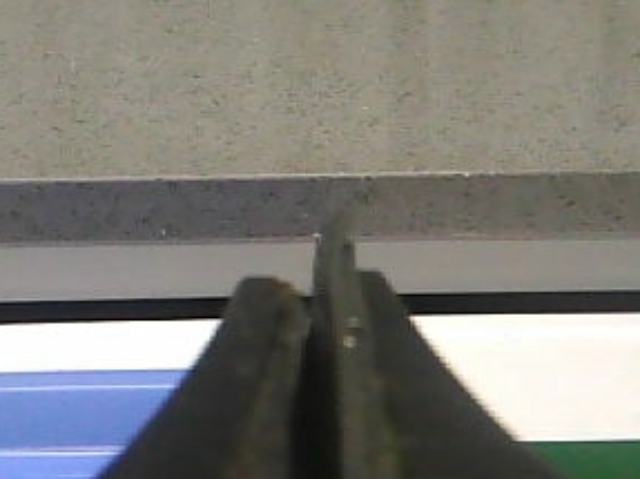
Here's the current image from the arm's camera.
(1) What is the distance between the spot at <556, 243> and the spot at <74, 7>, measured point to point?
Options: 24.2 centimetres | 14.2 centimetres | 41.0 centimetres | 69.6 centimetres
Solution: 41.0 centimetres
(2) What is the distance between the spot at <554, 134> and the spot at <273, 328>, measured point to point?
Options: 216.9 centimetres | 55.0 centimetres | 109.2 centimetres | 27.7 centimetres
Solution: 55.0 centimetres
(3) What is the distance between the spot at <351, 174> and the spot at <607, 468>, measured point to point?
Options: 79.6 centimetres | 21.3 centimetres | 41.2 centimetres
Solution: 21.3 centimetres
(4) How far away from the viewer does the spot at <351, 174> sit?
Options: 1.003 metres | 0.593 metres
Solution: 0.593 metres
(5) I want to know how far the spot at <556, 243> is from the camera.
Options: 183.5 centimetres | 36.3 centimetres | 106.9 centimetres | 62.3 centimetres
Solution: 62.3 centimetres
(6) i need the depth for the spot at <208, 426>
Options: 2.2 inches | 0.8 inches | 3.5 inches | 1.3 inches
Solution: 3.5 inches
